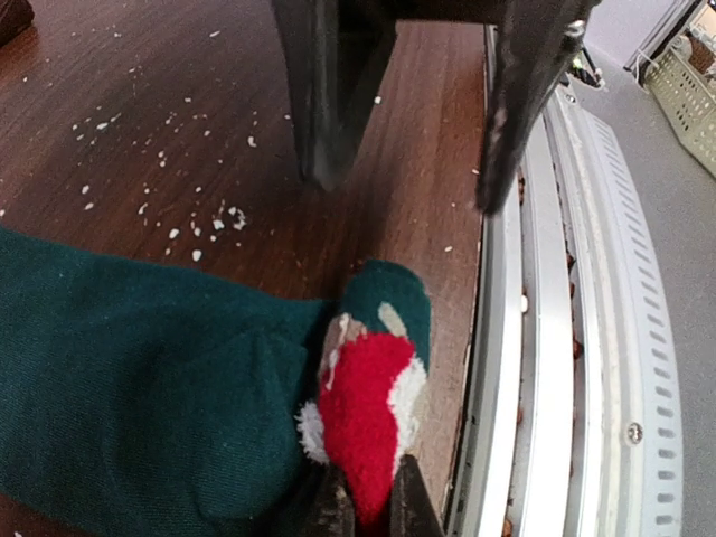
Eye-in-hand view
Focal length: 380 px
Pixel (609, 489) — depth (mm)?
118 mm
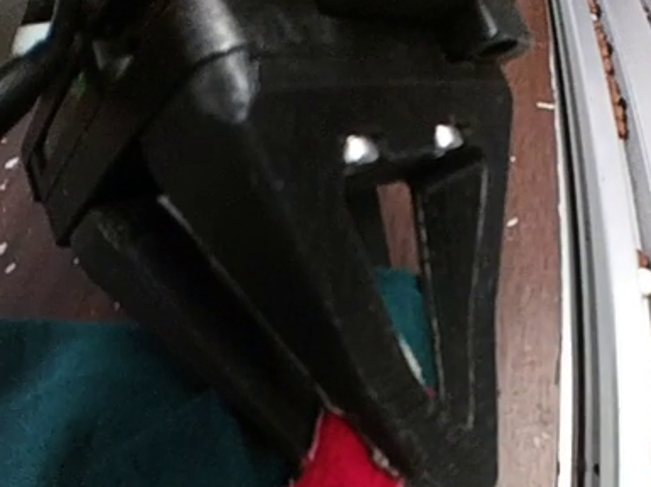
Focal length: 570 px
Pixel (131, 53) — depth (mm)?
73 mm
